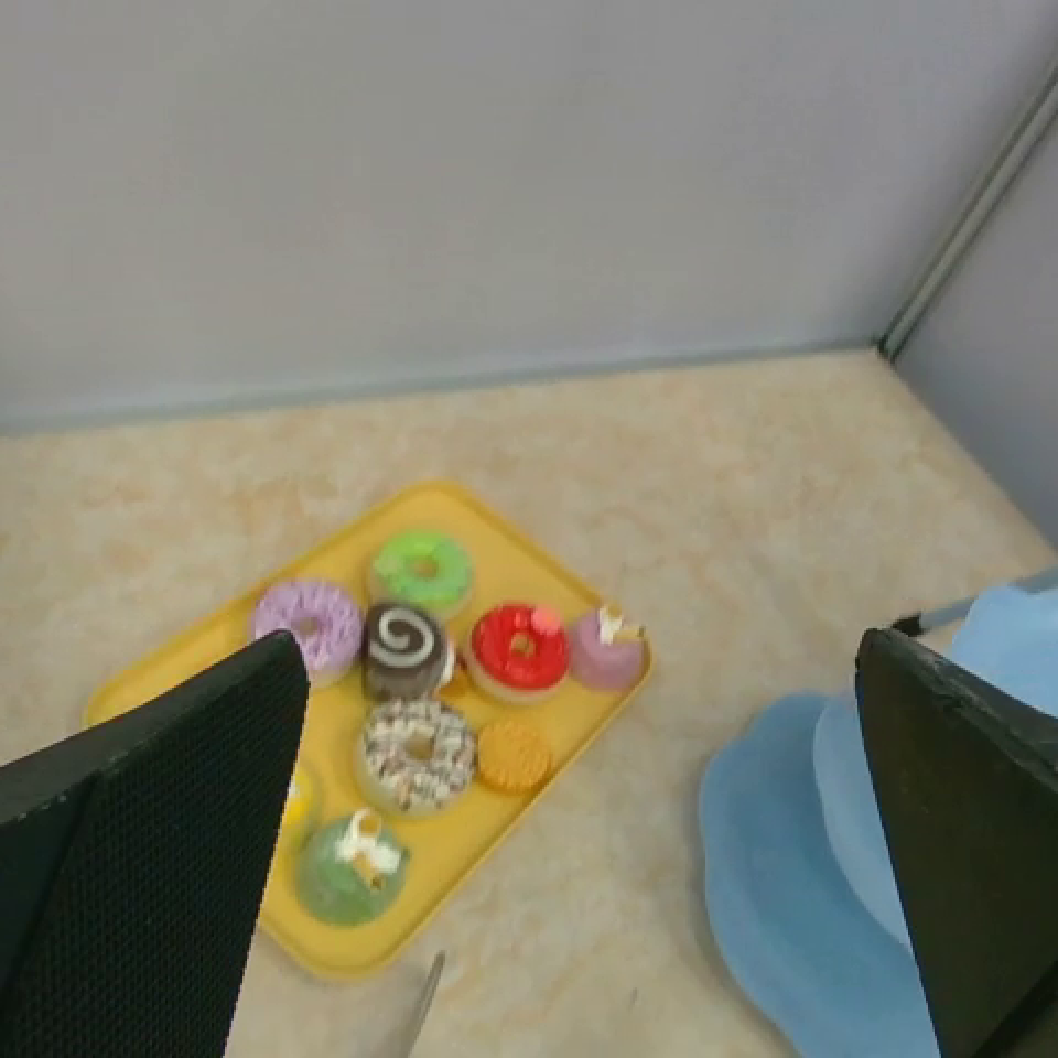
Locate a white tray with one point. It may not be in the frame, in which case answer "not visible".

not visible

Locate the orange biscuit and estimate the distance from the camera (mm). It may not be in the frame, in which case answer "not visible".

x=514, y=757, 568 mm

